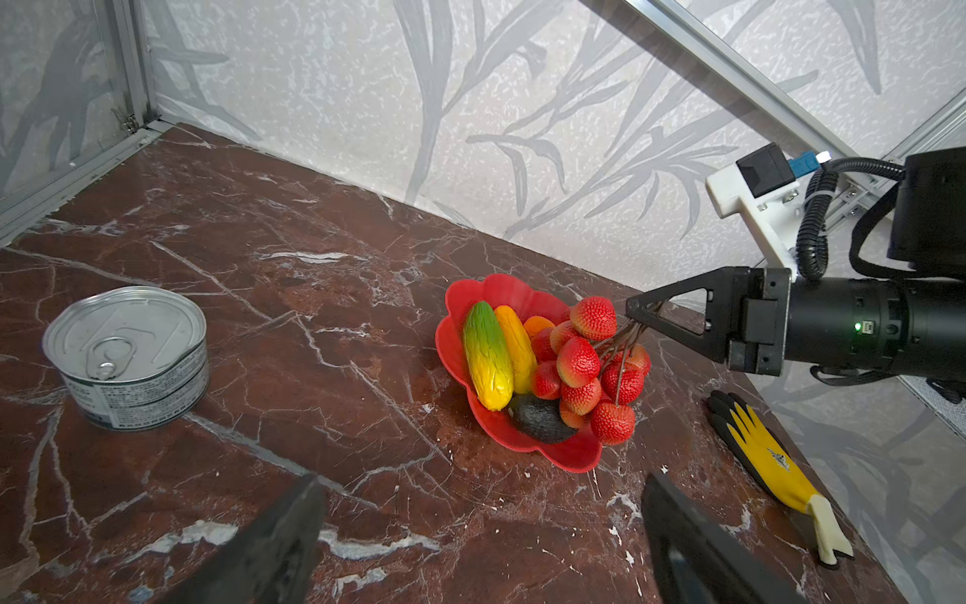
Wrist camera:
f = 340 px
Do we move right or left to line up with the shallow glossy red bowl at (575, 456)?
Right.
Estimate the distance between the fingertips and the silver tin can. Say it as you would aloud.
Twenty-seven centimetres.
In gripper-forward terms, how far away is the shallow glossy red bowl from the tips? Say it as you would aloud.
Nineteen centimetres.
